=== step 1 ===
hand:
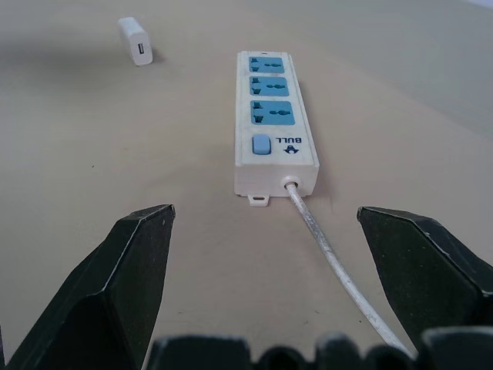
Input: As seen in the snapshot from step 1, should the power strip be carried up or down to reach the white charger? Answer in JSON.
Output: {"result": "up"}
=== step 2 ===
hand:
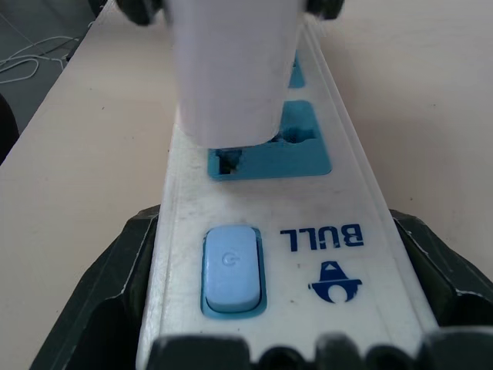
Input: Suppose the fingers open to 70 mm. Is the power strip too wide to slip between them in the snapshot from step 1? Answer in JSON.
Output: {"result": false}
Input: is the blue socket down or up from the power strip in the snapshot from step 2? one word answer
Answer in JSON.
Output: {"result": "up"}
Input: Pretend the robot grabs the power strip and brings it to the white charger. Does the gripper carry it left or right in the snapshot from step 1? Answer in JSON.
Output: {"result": "left"}
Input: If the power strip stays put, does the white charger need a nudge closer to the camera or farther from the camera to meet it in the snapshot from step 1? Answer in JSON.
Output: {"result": "closer"}
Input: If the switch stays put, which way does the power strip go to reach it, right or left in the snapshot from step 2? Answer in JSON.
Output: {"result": "left"}
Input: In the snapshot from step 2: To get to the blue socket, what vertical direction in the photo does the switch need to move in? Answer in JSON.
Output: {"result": "up"}
